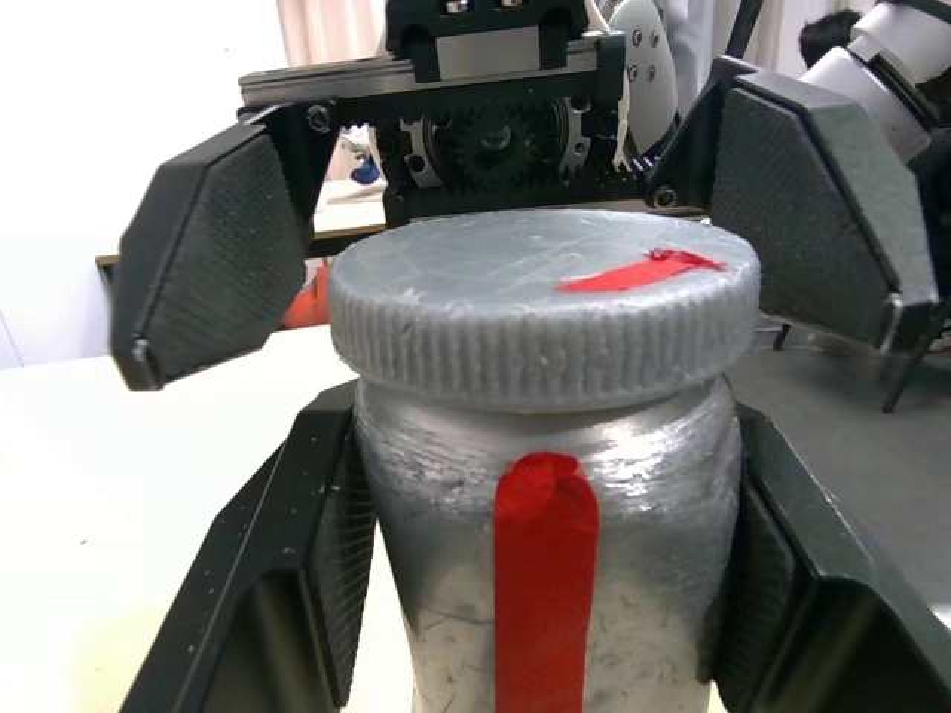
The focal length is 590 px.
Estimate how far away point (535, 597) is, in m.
0.061
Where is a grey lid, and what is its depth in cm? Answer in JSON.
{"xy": [543, 334], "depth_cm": 5.3}
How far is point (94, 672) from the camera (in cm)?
27.8
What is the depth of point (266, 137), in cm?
9.3
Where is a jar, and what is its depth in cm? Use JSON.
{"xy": [543, 492], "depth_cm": 5.8}
